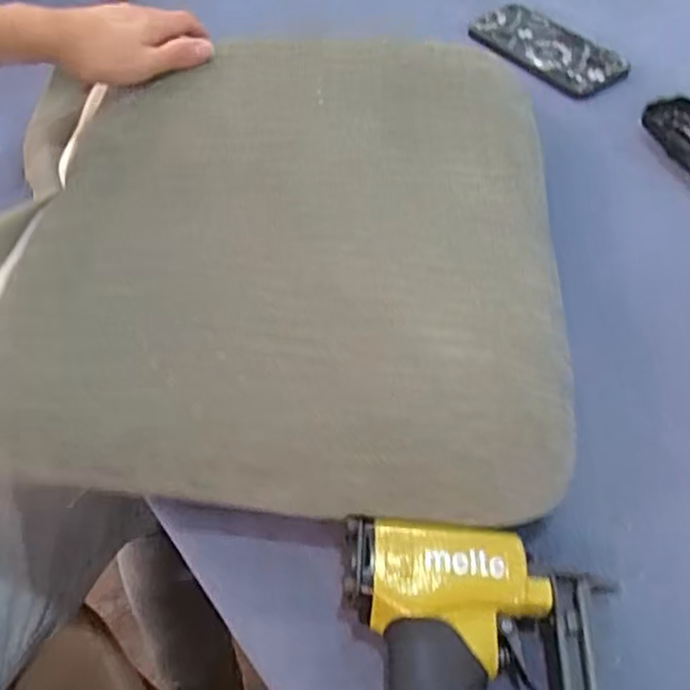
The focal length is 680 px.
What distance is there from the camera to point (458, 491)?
37.2 centimetres

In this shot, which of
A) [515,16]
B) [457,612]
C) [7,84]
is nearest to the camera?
[457,612]

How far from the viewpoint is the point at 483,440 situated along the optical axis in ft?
1.232

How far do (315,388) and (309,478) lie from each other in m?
0.048

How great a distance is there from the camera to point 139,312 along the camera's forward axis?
408 millimetres

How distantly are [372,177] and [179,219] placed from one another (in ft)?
0.470

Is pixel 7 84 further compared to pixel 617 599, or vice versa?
pixel 7 84

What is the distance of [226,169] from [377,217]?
12.4cm

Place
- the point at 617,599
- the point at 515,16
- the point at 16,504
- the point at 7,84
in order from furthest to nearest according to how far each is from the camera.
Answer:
1. the point at 515,16
2. the point at 7,84
3. the point at 16,504
4. the point at 617,599

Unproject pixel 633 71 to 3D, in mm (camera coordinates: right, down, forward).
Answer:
(292, -278, 689)

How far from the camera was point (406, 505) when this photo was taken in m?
0.373

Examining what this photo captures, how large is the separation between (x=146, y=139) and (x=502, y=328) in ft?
1.030

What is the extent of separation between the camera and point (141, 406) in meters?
0.379

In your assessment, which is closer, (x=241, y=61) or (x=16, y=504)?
(x=16, y=504)

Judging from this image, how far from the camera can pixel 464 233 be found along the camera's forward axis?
456mm

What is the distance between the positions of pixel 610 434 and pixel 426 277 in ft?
0.506

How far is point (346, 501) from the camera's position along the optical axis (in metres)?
0.373

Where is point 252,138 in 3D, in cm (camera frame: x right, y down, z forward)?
(-7.2, -16.1, 51.9)

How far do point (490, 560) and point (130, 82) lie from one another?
1.529ft

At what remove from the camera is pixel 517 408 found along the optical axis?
0.387 metres

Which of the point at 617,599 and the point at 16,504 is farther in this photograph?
the point at 16,504

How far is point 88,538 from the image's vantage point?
21.48 inches

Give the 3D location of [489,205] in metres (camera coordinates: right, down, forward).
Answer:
(0.100, -0.098, 0.476)
